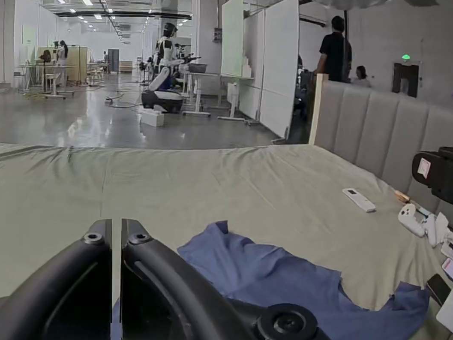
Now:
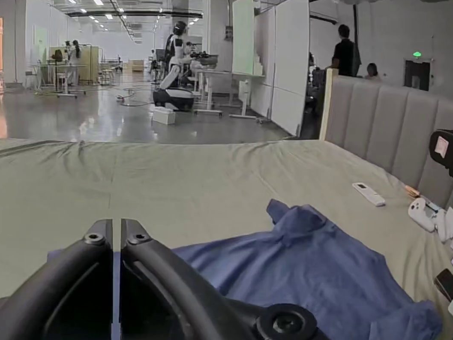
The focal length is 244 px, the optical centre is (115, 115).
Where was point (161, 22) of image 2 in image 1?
[150, 23]
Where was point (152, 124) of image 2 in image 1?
[141, 126]
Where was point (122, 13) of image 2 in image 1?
[111, 13]
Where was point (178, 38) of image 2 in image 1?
[167, 40]
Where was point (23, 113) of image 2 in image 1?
[11, 115]
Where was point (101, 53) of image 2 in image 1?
[89, 53]
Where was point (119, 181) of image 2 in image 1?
[110, 188]
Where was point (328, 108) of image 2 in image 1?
[318, 113]
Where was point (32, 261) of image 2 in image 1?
[26, 272]
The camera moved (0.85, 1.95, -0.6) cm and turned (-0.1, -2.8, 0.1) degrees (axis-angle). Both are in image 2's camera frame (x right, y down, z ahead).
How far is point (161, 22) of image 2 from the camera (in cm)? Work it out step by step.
In image 1: (150, 23)
Lens distortion: too large to triangulate
Estimated depth: about 688.1 cm
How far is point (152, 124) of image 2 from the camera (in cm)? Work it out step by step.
In image 1: (141, 126)
Lens distortion: small
With the camera's turn undone = (141, 126) rotated by (0.1, 2.8, -0.1) degrees = (153, 126)
Parallax in y = 126 - 124 = 2 px, too small to triangulate
Estimated depth: about 332.1 cm
